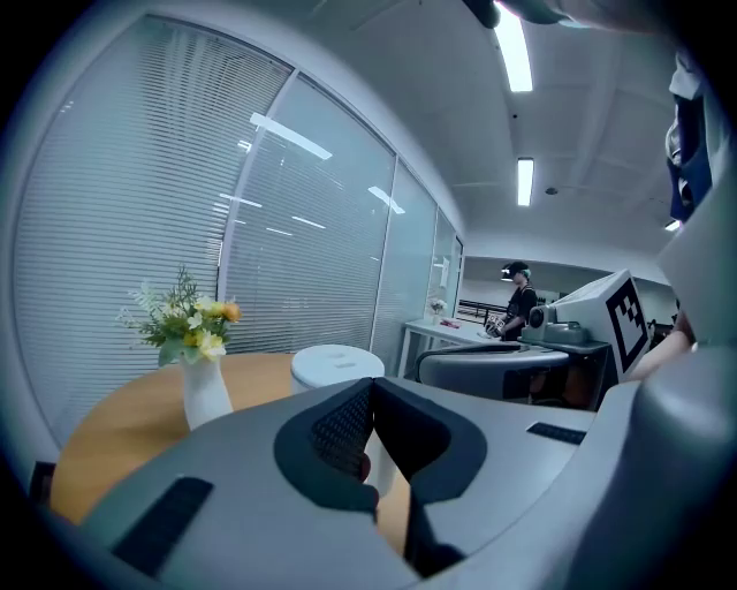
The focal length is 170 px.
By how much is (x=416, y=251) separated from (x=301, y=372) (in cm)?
190.2

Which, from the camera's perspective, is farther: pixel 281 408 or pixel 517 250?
pixel 517 250

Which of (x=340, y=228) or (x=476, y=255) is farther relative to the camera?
(x=476, y=255)

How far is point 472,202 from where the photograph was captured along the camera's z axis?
138.54 inches

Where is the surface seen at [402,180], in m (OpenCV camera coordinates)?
(0.320, -1.127, 1.528)

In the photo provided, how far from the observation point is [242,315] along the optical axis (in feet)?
2.251

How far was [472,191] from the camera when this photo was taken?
3.087 metres

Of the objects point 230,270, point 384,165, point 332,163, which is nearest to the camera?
point 230,270

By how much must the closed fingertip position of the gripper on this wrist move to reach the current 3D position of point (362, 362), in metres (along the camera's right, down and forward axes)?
(-0.020, 0.048, 0.138)

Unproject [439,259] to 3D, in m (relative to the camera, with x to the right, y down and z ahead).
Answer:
(1.063, -0.525, 2.539)

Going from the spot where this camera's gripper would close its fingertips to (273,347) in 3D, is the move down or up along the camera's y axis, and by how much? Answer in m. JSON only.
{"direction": "down", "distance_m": 0.226}

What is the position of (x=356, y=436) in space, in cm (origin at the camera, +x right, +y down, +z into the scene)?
(-0.8, 7.9, 8.0)

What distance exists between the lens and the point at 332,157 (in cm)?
90.2

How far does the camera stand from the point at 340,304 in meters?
1.148

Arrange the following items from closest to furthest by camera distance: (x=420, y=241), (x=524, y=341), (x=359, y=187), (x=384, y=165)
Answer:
(x=524, y=341) → (x=359, y=187) → (x=384, y=165) → (x=420, y=241)

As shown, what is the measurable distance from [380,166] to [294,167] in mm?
809

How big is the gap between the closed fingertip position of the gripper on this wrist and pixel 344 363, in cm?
14.0

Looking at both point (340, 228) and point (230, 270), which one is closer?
point (230, 270)

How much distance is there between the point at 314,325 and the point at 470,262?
15.012 feet

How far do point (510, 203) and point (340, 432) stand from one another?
15.925ft

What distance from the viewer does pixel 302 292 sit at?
3.013 feet

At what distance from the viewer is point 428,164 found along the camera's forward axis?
1969 mm

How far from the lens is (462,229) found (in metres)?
3.548

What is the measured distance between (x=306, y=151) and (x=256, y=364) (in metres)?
1.088

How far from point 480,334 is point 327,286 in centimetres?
162.6

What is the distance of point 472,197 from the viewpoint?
3297 mm

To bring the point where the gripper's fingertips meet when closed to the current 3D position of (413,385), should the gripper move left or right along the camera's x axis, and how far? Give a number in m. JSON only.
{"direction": "right", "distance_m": 0.018}
